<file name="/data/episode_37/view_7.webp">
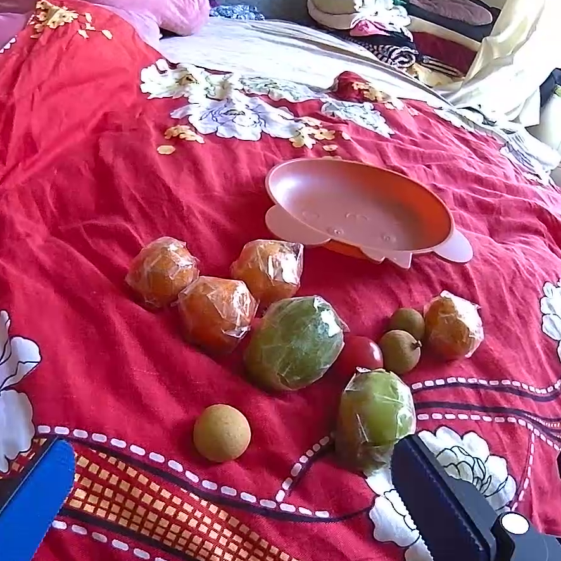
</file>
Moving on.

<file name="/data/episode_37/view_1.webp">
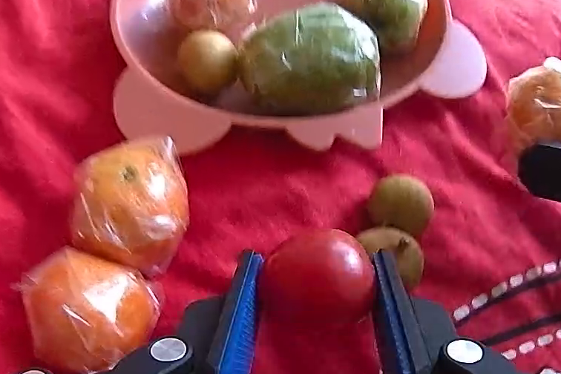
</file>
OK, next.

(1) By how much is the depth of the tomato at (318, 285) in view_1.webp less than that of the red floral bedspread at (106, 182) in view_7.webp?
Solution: 0.186 m
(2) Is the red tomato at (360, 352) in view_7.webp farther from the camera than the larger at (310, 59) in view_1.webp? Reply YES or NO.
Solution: YES
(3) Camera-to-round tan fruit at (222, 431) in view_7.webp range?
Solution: 0.166 m
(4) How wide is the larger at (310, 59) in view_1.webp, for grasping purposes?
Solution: 0.053 m
